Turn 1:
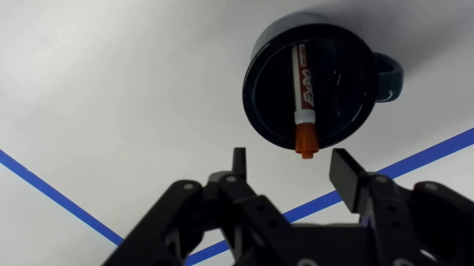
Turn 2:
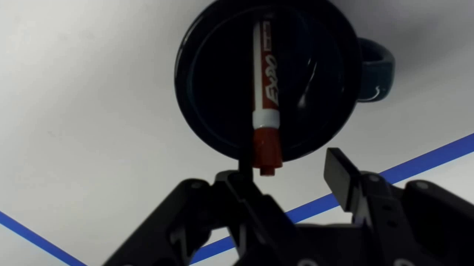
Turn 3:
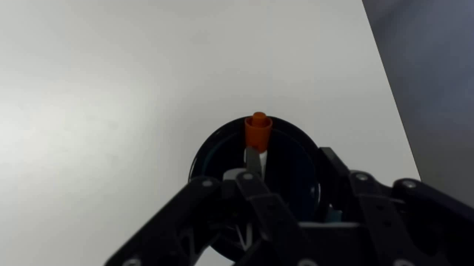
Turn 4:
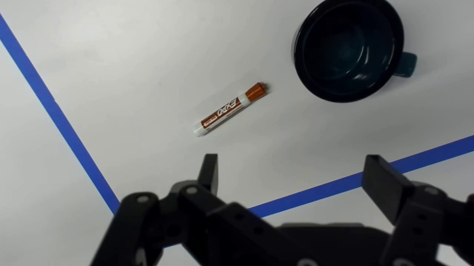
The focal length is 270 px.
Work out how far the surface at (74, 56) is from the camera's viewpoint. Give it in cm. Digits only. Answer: 38
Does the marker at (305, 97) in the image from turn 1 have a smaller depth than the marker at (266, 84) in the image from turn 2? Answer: no
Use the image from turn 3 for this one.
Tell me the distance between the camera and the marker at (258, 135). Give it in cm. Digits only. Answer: 18
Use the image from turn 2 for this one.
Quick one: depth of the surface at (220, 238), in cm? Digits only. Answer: 36
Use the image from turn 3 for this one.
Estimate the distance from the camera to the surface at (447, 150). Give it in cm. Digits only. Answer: 84
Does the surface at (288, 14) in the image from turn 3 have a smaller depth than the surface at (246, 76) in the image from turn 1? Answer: no
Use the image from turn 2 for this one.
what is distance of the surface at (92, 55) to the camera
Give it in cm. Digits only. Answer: 24
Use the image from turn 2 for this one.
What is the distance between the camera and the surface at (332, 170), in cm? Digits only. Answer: 16
